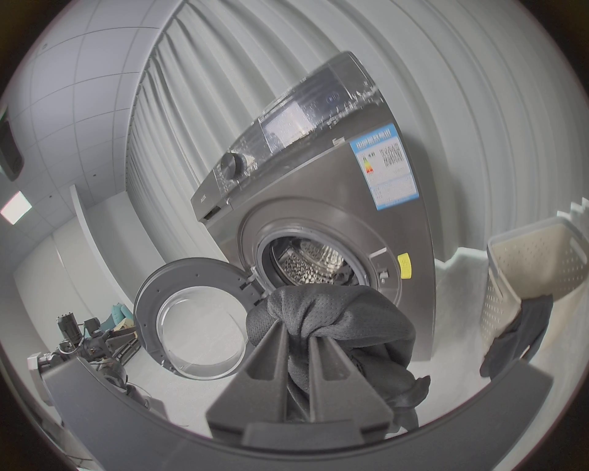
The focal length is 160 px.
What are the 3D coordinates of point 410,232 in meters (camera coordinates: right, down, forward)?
(0.186, -0.004, 0.224)

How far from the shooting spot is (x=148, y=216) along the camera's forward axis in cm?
240.1

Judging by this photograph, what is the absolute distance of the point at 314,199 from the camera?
280mm

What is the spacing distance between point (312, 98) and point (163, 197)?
2.329 meters

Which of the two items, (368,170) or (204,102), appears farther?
(204,102)

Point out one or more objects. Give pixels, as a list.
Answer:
- garment (344, 318)

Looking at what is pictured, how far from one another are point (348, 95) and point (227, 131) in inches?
38.78

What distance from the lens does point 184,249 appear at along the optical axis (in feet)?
6.815

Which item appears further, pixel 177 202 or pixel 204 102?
pixel 177 202

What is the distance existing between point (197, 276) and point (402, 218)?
0.521m

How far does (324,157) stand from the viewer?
0.756ft

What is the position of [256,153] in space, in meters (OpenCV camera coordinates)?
(-0.072, -0.153, 0.275)

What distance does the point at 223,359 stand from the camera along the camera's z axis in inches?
17.70

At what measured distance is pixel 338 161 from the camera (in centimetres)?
22.4

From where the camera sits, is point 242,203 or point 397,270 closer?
point 397,270

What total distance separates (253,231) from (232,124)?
0.817 metres

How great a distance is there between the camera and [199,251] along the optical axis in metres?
1.831

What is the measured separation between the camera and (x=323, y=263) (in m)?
0.732
